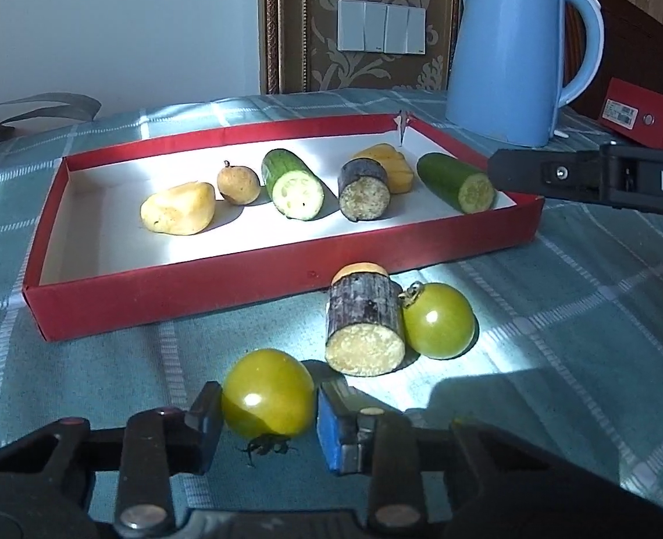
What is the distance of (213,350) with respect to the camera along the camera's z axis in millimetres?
191

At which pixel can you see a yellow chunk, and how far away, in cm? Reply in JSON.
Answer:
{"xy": [177, 207], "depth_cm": 24.7}

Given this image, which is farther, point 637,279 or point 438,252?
point 637,279

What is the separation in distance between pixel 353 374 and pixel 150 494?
0.422 feet

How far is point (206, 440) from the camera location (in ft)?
0.32

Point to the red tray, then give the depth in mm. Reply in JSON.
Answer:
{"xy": [226, 289], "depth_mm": 200}

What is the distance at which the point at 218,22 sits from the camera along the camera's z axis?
0.61 metres

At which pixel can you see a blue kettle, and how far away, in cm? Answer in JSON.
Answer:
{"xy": [511, 51], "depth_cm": 44.2}

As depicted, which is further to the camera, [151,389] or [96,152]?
[96,152]

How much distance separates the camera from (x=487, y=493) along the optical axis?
0.06 meters

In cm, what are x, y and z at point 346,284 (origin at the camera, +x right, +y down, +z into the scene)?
(0.6, 0.6, 18.9)

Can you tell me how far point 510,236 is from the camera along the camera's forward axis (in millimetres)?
269

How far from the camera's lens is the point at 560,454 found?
15.5 cm

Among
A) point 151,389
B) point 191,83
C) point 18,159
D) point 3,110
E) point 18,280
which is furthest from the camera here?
point 191,83

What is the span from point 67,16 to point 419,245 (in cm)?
64.2

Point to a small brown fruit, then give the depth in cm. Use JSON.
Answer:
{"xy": [237, 184], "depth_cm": 28.1}

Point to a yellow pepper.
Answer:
(393,165)

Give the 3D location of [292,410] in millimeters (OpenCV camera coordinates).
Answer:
(-11, 43, 128)

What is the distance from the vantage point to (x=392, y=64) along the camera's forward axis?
70.8 cm

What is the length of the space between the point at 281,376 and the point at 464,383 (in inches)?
3.72

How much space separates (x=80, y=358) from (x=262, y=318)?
9.1 cm

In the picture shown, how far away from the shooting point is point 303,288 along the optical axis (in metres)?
0.22

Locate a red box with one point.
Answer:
(651, 114)
